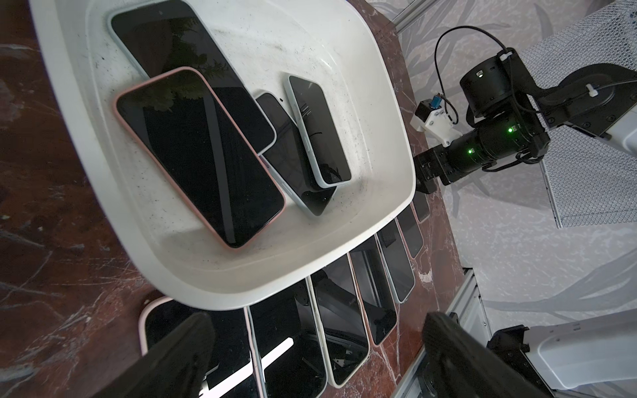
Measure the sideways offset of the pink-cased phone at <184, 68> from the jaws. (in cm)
left 11.4 centimeters
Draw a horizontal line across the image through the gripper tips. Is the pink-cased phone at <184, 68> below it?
no
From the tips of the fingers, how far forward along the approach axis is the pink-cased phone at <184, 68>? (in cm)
~15.7 centimeters
